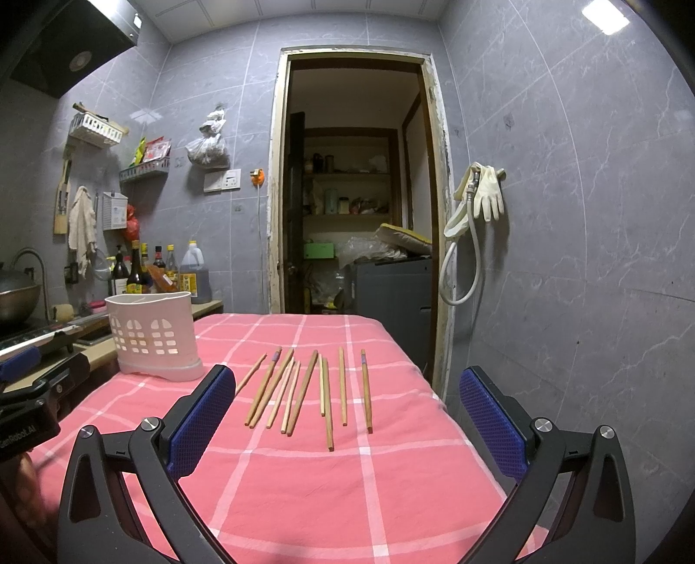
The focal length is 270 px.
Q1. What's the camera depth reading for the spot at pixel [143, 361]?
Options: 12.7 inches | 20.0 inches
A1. 12.7 inches

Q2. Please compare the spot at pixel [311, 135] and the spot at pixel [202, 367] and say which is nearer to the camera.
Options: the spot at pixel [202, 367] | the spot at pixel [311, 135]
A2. the spot at pixel [202, 367]

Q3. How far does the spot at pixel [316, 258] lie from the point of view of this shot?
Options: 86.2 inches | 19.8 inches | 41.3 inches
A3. 86.2 inches

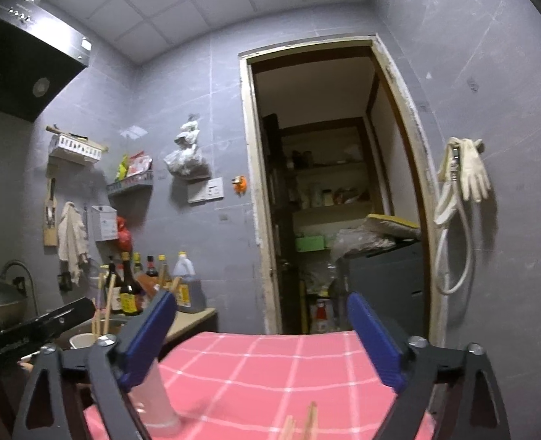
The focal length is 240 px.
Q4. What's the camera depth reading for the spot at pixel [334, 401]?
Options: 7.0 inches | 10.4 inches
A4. 10.4 inches

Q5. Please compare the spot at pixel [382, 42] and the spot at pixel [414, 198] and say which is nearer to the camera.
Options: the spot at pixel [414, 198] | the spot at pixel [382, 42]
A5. the spot at pixel [382, 42]

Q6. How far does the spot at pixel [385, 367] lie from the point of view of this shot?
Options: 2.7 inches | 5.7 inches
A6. 2.7 inches

